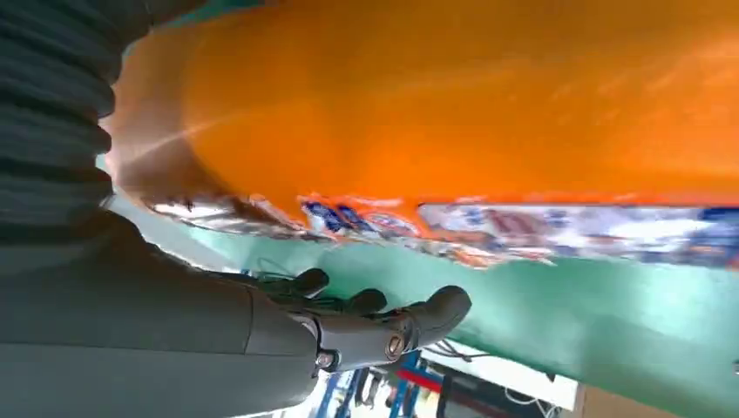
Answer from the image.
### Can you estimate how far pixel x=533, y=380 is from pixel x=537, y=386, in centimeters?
roughly 1.5 centimeters

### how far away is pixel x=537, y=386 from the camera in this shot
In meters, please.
roughly 0.684 meters

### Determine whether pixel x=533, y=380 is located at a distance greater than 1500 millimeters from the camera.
nope

